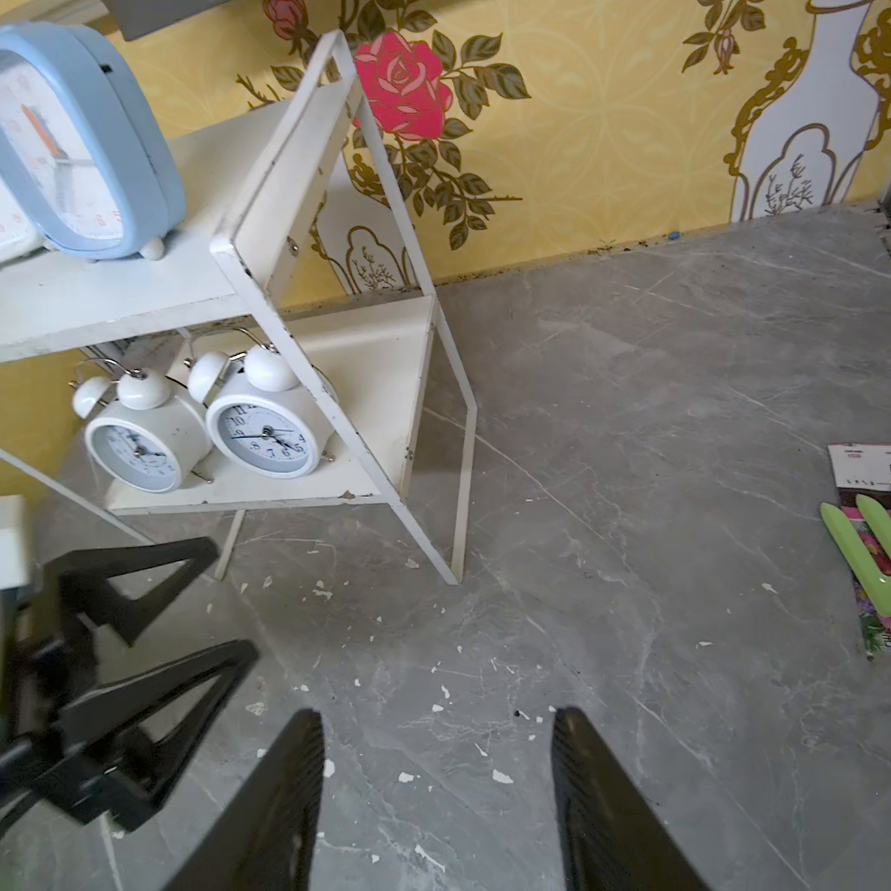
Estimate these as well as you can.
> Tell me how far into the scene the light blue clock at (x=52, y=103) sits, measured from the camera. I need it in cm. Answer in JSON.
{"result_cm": 24}
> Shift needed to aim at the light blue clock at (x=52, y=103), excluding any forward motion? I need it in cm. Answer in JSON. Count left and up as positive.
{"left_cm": 18, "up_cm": 12}
